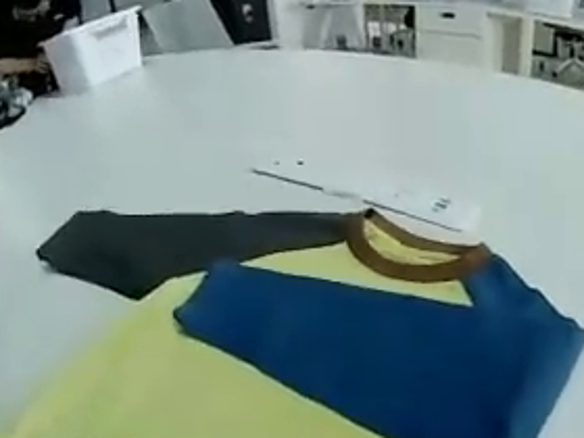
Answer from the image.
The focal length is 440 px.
far object the point at column 53, row 140 vs the point at column 261, row 63 - the point at column 261, row 63
camera-nearest of the point at column 261, row 232 and the point at column 197, row 424 - the point at column 197, row 424
farther one between the point at column 399, row 359 and the point at column 376, row 103 - the point at column 376, row 103
